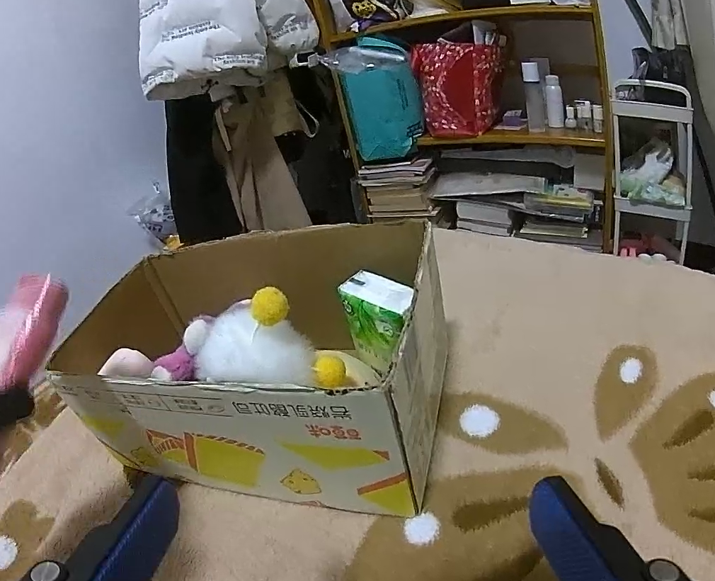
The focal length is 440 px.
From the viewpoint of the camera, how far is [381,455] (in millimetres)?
189

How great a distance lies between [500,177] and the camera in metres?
1.086

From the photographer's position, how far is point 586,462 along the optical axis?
0.727ft

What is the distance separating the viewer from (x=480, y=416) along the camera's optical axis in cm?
27.4

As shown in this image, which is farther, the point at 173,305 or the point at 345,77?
the point at 345,77

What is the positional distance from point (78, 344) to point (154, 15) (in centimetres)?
91.4

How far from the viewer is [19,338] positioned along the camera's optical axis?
0.159m

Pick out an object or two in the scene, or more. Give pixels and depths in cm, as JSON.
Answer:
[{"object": "green tissue pack", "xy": [378, 319], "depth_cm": 26.3}, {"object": "pink plush", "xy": [176, 365], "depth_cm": 26.1}]

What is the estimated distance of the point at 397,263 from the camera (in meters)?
0.291

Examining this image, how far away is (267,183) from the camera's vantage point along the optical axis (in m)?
1.222

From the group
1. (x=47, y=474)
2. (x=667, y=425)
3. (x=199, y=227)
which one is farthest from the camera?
(x=199, y=227)

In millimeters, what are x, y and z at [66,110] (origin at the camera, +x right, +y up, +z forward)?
(-842, 570, 1005)

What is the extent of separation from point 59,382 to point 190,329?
0.328 ft

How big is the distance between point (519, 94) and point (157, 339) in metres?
1.078

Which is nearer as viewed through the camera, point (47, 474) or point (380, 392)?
point (380, 392)

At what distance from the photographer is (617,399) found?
254 mm

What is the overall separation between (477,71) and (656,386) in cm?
91.2

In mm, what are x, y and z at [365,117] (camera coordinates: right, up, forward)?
(21, 448, 1071)
